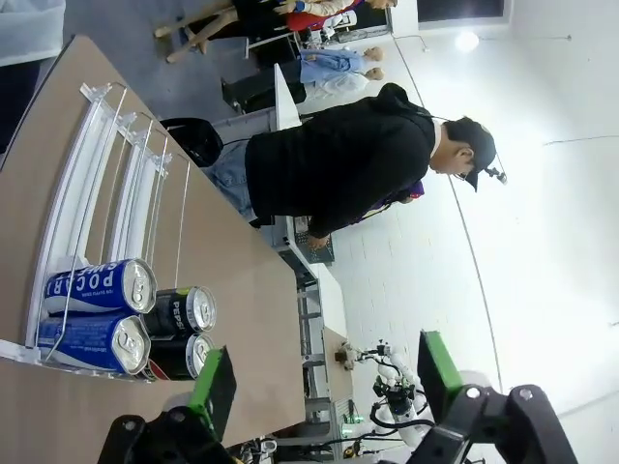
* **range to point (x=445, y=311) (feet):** 13.7
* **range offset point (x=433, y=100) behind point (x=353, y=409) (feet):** 6.3
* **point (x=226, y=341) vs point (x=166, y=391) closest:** point (x=166, y=391)
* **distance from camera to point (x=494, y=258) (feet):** 13.8
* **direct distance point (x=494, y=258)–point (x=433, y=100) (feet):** 8.6
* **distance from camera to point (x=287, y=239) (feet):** 5.5
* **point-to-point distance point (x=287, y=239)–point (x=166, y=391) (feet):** 4.0
